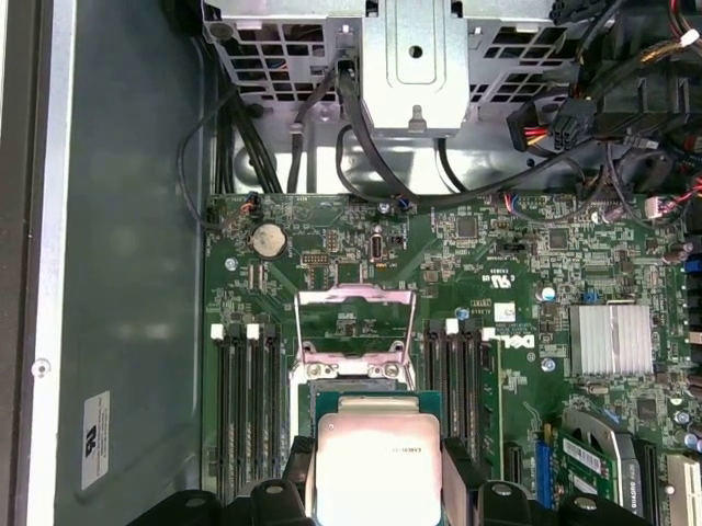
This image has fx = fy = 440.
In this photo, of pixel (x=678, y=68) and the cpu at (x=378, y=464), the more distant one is pixel (x=678, y=68).
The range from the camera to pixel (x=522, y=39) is 21.4 cm.
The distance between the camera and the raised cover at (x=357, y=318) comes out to 26.6 cm.
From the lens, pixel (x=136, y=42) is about 17.1 cm away.
